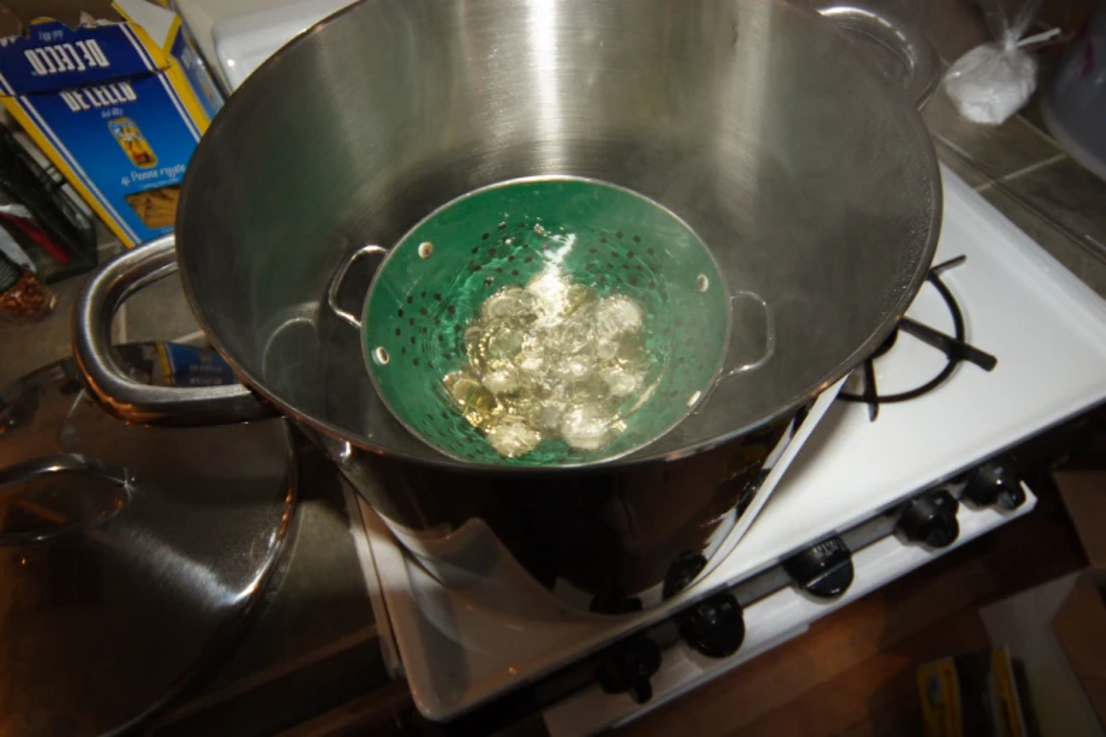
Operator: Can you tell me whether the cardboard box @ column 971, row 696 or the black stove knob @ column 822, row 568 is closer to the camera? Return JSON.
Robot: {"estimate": "black stove knob"}
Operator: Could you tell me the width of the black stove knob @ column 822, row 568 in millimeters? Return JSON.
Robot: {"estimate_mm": 43}
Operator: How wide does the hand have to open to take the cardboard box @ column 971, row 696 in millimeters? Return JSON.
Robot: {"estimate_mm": 97}
